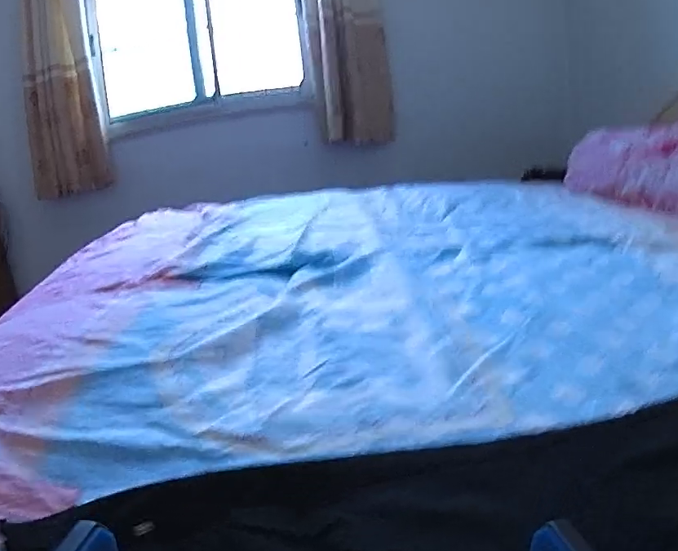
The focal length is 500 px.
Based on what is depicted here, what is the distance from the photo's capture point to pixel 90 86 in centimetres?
195.1

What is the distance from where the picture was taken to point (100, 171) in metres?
2.06

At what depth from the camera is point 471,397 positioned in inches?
15.93

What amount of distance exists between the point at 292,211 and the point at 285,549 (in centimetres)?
99.7

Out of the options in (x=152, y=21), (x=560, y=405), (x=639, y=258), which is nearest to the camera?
(x=560, y=405)

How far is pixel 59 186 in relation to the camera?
2.00 m

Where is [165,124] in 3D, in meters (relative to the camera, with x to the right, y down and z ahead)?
(-0.767, -0.714, 2.112)

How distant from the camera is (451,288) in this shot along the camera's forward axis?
636 millimetres

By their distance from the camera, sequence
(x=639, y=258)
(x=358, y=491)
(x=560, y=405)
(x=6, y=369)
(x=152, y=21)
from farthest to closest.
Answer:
(x=152, y=21) → (x=639, y=258) → (x=6, y=369) → (x=560, y=405) → (x=358, y=491)

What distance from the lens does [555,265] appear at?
0.70 meters

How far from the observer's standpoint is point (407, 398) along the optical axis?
41.1 cm

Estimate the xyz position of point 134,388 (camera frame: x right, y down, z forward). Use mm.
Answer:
(-196, 102, 439)

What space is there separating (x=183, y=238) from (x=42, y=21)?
1.68 meters

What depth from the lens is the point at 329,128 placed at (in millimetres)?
2049

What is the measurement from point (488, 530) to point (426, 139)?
214.6 centimetres

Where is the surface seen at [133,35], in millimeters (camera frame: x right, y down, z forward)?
(-938, -1195, 2054)

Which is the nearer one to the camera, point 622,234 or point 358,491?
point 358,491

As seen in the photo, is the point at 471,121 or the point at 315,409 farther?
the point at 471,121

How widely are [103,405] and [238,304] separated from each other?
252 mm

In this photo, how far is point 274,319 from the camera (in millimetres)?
575

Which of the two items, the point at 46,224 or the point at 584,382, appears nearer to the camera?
the point at 584,382

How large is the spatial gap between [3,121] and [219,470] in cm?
242.8

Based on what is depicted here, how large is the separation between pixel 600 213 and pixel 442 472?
93.6cm
